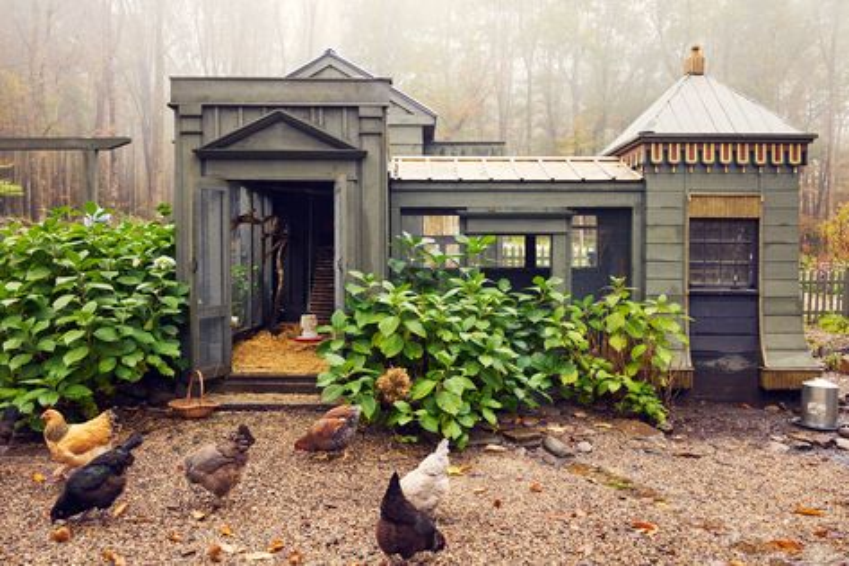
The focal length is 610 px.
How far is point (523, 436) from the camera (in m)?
6.121
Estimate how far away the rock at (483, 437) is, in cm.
605.1
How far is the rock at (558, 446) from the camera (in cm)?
594.5
